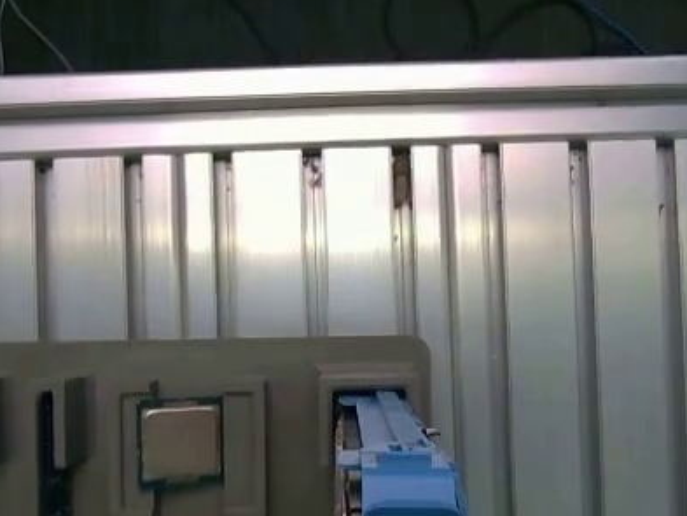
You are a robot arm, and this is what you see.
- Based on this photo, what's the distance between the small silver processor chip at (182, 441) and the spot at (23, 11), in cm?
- 112.9 centimetres
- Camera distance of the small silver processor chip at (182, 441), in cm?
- 28.6 centimetres
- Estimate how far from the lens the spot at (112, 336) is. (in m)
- 0.306 metres
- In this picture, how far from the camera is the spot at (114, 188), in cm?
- 31.3 centimetres
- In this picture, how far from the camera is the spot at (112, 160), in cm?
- 31.4 centimetres
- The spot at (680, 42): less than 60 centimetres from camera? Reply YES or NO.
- NO
